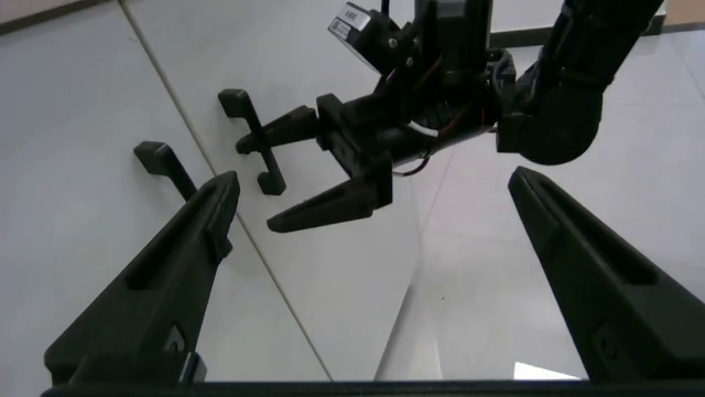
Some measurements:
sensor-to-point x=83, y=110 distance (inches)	9
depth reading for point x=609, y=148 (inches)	43
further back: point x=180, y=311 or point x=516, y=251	point x=516, y=251
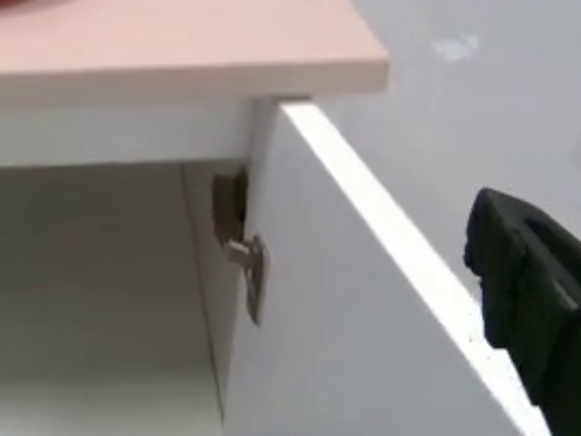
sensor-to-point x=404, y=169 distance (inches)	48
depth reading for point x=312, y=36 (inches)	14
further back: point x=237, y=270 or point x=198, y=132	point x=237, y=270
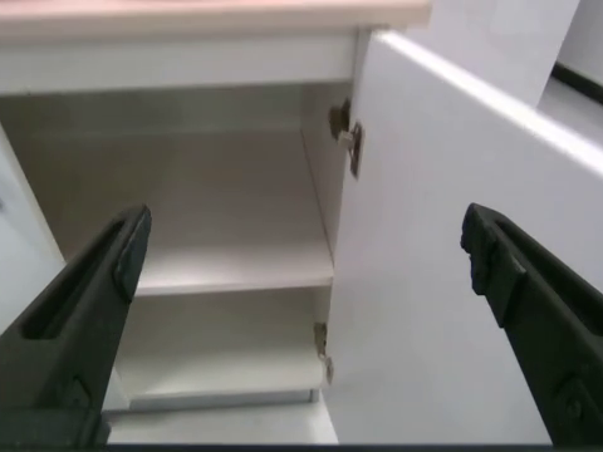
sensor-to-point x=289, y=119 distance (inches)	35
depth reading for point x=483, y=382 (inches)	11
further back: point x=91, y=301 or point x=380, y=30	point x=380, y=30
